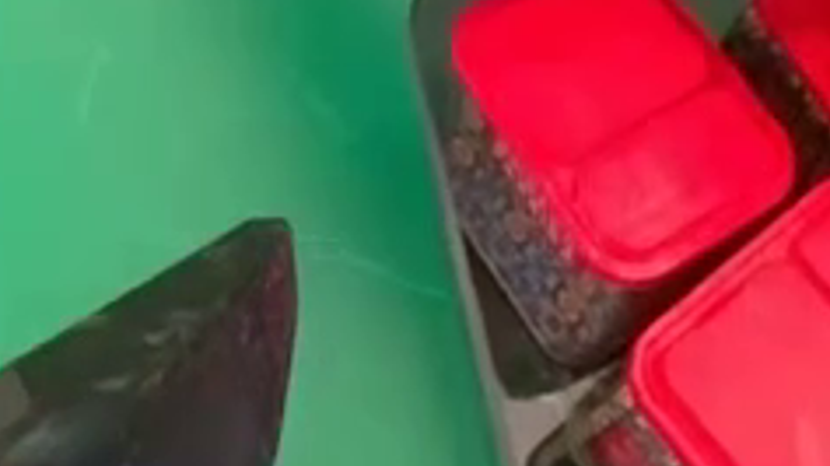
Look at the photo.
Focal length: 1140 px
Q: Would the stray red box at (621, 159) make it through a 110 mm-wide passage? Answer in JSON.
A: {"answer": true}
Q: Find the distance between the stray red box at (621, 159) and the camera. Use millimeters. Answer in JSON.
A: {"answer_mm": 219}
